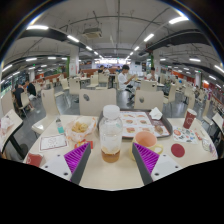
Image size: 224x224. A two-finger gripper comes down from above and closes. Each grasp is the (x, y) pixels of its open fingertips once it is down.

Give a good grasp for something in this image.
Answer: [[95, 119], [126, 117]]

